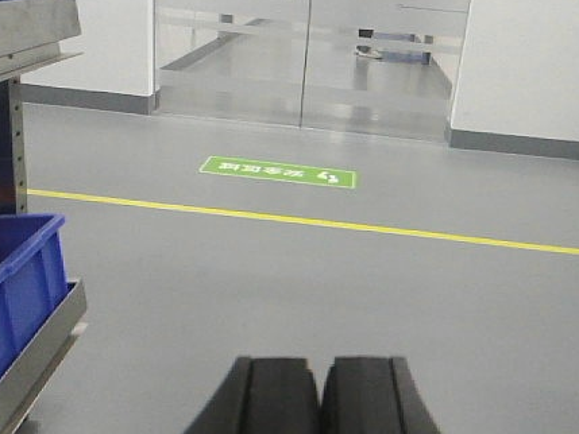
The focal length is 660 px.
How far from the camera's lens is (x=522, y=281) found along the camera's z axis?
234.5 cm

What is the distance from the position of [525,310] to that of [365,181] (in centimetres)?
129.7

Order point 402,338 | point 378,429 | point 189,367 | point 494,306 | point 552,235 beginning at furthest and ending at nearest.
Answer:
point 552,235, point 494,306, point 402,338, point 189,367, point 378,429

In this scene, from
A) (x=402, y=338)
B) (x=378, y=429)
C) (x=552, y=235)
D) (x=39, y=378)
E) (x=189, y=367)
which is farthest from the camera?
(x=552, y=235)

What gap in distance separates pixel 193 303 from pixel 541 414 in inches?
40.26

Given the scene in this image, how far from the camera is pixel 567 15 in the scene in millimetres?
3731

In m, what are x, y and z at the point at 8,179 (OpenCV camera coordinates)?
(-0.546, -0.073, 1.319)

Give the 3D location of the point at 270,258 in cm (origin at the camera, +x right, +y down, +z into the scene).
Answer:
(-6.6, 14.8, 237.9)

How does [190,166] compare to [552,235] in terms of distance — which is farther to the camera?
[190,166]

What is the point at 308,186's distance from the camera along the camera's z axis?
3133mm

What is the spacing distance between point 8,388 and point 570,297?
1.835m

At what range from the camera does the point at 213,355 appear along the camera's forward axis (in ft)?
5.859

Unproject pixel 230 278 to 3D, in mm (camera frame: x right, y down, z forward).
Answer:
(-195, 204, 2209)

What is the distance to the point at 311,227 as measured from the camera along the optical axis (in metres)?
2.667

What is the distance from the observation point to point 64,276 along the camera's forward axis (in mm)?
1300

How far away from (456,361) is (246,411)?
183.3 centimetres

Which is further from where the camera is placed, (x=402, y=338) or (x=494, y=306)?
(x=494, y=306)

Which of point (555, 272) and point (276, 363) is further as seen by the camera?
point (555, 272)

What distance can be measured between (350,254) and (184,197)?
0.829 m

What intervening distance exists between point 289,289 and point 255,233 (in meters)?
0.454

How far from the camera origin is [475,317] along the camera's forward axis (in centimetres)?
207.8

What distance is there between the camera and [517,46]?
381.5cm

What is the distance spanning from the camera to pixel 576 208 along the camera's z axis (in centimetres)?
312.6
